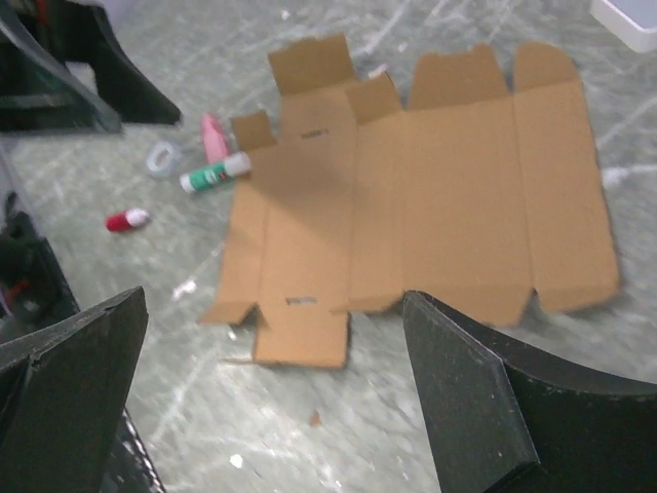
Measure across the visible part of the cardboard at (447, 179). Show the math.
Actual span ≈ 32.5 cm
Edge pixels: (230, 220), (595, 152)
Span in the image = √((595 - 230)² + (220 - 152)²) = 371 px
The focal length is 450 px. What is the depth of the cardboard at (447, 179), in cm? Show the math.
Distance from the camera = focal length × actual span / span in the image = 450 × 32.5 / 371 = 39.4 cm
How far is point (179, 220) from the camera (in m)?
0.506
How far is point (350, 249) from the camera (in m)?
0.392
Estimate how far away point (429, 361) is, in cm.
12.0
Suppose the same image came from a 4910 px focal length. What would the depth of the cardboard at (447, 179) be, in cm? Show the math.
Distance from the camera = focal length × actual span / span in the image = 4910 × 32.5 / 371 = 430.1 cm
